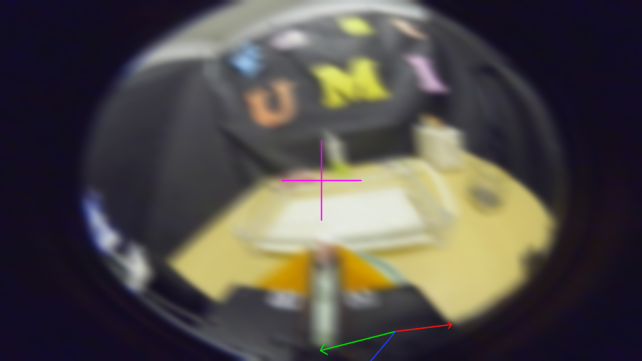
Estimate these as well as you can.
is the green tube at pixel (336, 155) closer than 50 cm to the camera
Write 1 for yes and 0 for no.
0

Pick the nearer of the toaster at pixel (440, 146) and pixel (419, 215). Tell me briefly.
Checking the toaster at pixel (440, 146) against pixel (419, 215), the one with less depth is pixel (419, 215).

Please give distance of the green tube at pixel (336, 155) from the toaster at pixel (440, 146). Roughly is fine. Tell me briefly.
Straight-line distance, the green tube at pixel (336, 155) to the toaster at pixel (440, 146): 40 cm.

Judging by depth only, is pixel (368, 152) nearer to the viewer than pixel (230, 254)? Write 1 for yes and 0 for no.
0

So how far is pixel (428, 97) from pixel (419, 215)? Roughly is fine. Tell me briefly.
The distance of pixel (428, 97) from pixel (419, 215) is about 81 cm.

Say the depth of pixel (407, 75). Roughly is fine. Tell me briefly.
The distance between the lens and pixel (407, 75) is 61 cm.

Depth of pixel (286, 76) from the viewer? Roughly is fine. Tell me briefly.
Pixel (286, 76) has a depth from the camera of 72 cm.

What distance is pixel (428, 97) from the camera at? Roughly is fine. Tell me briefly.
The depth of pixel (428, 97) is 64 cm.

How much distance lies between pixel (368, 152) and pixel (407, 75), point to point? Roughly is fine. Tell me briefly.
The distance of pixel (368, 152) from pixel (407, 75) is about 60 cm.

